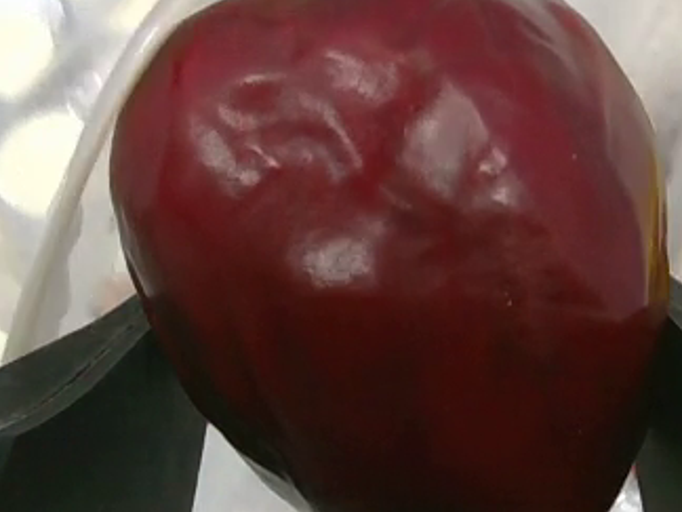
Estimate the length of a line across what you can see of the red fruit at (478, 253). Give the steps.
Actual size ≈ 6.6 cm
Opposite edges: (155, 331), (661, 210)
Apparent size = √((661 - 155)² + (331 - 210)²) = 520 px
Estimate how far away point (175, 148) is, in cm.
9.2
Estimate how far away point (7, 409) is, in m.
0.081
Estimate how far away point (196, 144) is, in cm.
9.1
